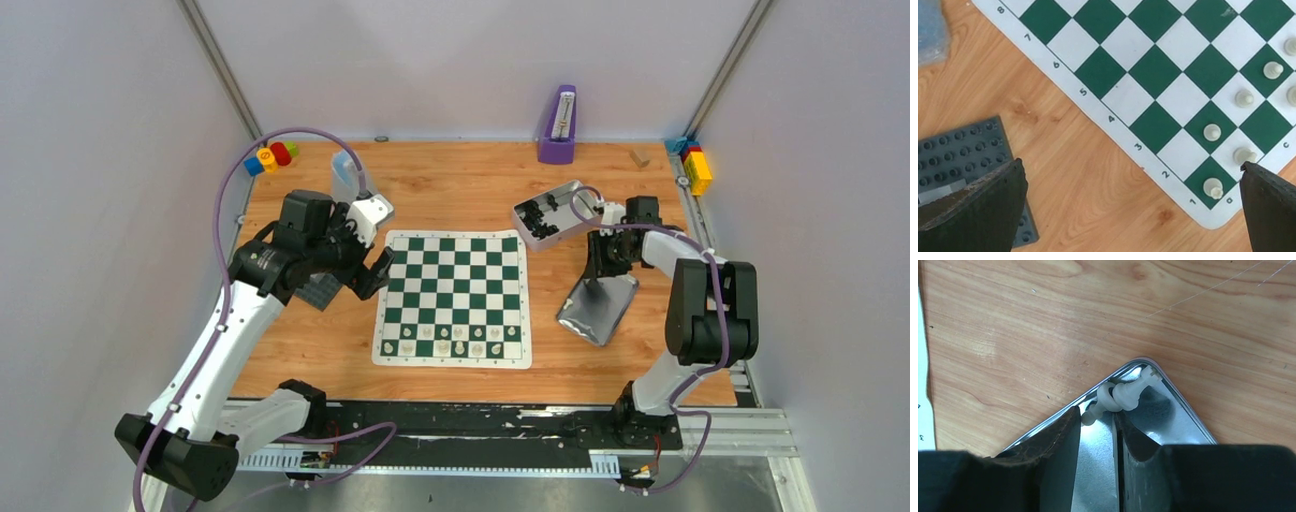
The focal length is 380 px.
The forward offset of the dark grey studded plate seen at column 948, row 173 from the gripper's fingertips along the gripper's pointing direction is 111 mm.
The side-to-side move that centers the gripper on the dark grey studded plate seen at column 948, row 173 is 181 mm to the left.
